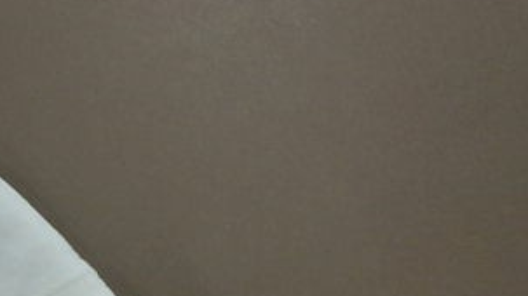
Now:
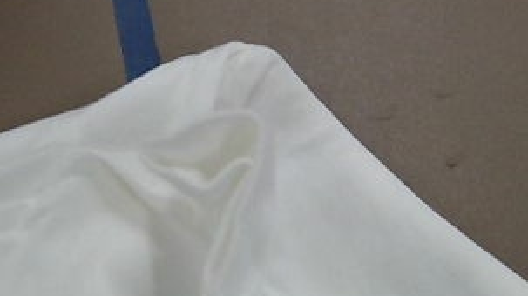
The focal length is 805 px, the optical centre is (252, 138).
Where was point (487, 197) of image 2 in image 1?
out of view
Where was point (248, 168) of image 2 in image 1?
out of view
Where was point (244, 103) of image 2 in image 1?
out of view
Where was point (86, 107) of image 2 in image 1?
out of view
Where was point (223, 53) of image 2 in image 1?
out of view
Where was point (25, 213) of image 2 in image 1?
out of view
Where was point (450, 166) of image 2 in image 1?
out of view
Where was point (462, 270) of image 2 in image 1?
out of view
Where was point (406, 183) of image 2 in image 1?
out of view
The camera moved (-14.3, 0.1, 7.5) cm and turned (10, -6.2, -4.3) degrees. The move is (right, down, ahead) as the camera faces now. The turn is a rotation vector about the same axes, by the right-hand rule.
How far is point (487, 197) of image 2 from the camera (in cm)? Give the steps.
In image 1: out of view, so can't triangulate
Estimated depth ~ 20.9 cm
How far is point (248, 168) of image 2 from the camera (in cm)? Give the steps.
In image 1: out of view, so can't triangulate
Estimated depth ~ 20.9 cm
